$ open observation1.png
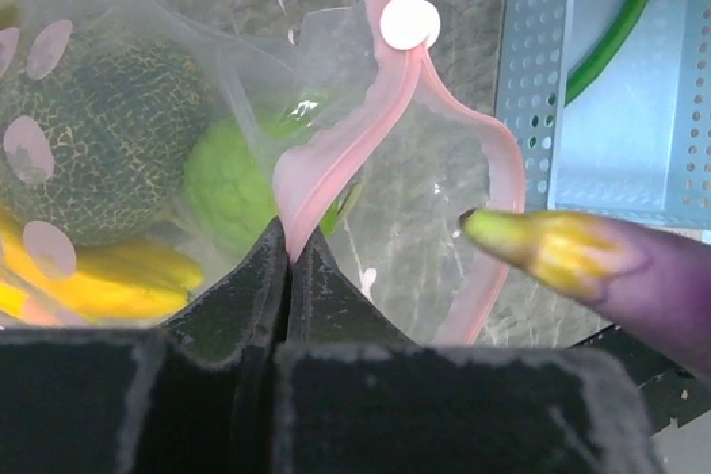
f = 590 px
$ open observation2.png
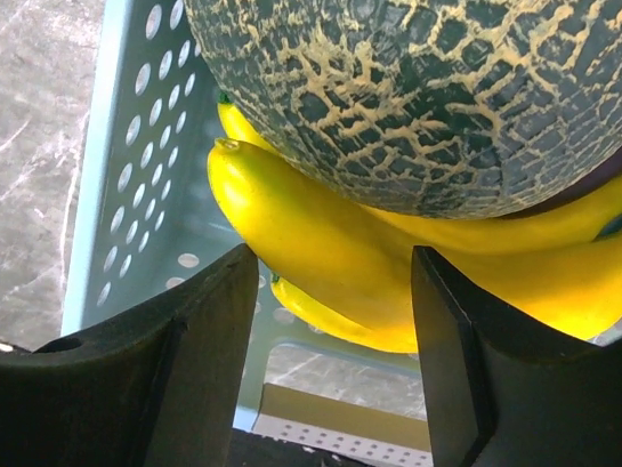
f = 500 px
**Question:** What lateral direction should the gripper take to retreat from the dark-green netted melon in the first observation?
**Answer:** Right

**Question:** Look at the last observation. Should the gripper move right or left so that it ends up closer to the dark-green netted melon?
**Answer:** Right

